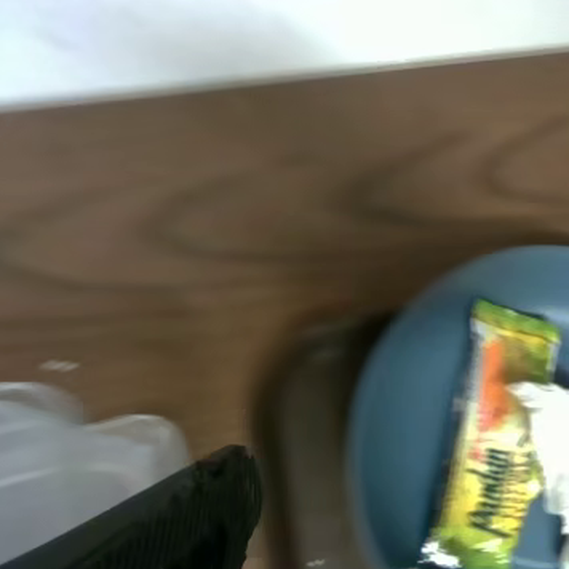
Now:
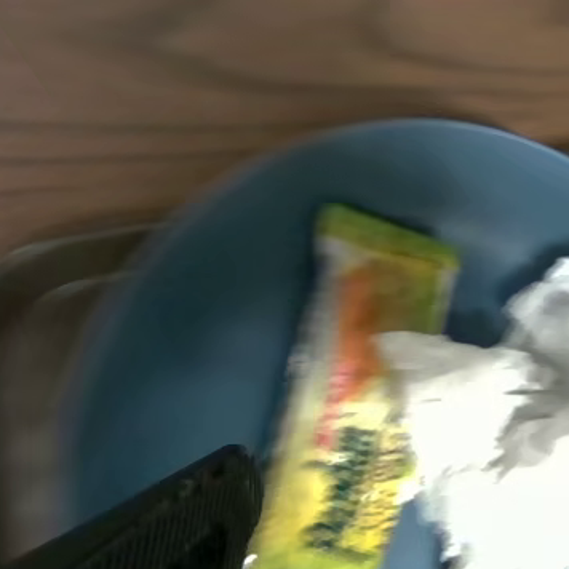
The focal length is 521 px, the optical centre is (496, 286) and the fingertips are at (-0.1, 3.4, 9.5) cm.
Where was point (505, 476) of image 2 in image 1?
out of view
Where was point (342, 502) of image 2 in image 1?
[488, 499]
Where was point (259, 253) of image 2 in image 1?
[439, 332]
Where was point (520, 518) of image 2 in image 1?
out of view
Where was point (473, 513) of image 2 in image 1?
out of view
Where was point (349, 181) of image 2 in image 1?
[489, 286]
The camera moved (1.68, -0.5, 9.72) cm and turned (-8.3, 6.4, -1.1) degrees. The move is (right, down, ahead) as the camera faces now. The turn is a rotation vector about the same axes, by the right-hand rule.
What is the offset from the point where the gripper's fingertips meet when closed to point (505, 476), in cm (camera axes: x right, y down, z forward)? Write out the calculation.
Same point in image 1: out of view, so can't triangulate
Depth by eye ≈ 16.4 cm
Right of the camera = (x − centre x) × depth ÷ focal length = (505 − 496) × 16.4 ÷ 521 = 0.3 cm
Down from the camera = (y − centre y) × depth ÷ focal length = (476 − 286) × 16.4 ÷ 521 = 6.0 cm
Offset = (right, down, depth) − fingertips = (0.3, 6.0, 16.4) − (-0.1, 3.4, 9.5) = (0.4, 2.6, 6.9) cm
Between the fingers? no
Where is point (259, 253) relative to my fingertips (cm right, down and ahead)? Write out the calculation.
Same point in image 1: (439, 332)
Lens distortion: small
Without the rotation = (439, 332) rotated by (8.3, -6.4, 1.1) degrees = (379, 255)
Shift in x = 379 − 259 = 120 px
Pixels from centre = 379 − 496 = -117 px
Depth = (focal length × move right − pixels from centre × move ahead) ÷ shift = (521 × 1.68 − (-117) × 9.72) ÷ 120 = (875.28 − (-1137.24)) ÷ 120 = 2012.52 ÷ 120 = 16.8 cm
Right of the camera = (x − centre x) × depth ÷ focal length = (259 − 496) × 16.8 ÷ 521 = -7.6 cm
Down from the camera = (y − centre y) × depth ÷ focal length = (253 − 286) × 16.8 ÷ 521 = -1.1 cm
Offset = (right, down, depth) − fingertips = (-7.6, -1.1, 16.8) − (-0.1, 3.4, 9.5) = (-7.5, -4.5, 7.3) cm
Between the fingers? no
